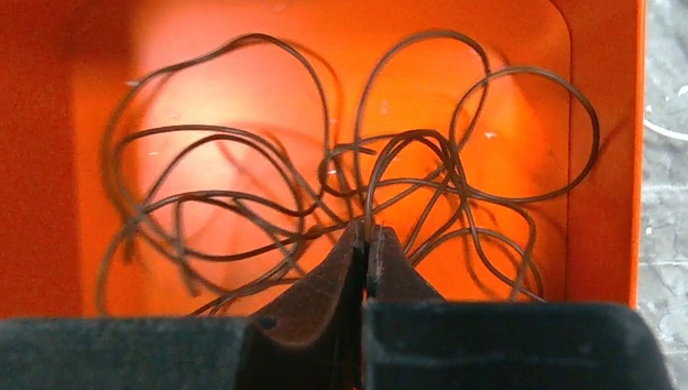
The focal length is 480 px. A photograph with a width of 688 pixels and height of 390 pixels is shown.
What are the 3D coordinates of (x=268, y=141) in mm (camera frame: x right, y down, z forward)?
(-28, -20, 179)

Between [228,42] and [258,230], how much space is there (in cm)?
7.0

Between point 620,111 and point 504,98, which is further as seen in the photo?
point 504,98

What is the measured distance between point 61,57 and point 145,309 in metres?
0.097

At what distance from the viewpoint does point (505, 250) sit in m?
0.174

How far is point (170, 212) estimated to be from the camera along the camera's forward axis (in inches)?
7.35

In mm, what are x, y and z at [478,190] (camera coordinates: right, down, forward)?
(49, -2, 172)

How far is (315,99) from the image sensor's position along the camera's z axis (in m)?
0.176

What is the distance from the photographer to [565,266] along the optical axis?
17.1 cm

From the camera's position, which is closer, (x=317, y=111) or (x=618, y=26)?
(x=618, y=26)

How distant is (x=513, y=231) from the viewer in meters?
0.173

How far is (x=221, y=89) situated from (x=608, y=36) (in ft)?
0.429

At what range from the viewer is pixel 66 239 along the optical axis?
0.183m

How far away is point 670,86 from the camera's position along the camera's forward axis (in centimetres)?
16.2

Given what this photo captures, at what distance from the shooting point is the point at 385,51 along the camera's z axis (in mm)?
171

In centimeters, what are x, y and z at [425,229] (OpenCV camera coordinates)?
(3.0, 1.3, 17.6)

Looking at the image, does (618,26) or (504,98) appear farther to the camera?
(504,98)

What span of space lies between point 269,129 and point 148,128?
0.149 feet

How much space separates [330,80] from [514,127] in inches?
2.72

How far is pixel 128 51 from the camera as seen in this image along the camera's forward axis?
18.2 cm

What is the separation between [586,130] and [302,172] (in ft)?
0.330
